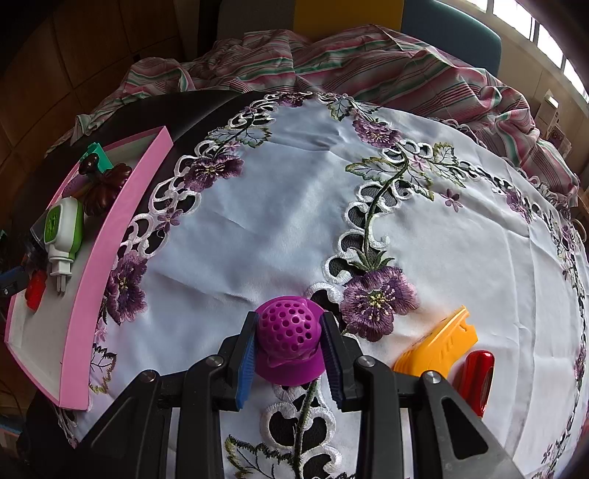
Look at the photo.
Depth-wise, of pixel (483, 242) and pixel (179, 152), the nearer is pixel (483, 242).
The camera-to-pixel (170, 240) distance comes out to 16.5 centimetres.
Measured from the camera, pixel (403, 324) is 13.5 centimetres away.
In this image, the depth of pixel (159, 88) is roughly 42.8 centimetres.
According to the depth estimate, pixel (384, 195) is 18.8 centimetres from the camera.
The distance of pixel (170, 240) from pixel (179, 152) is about 12.8 centimetres.
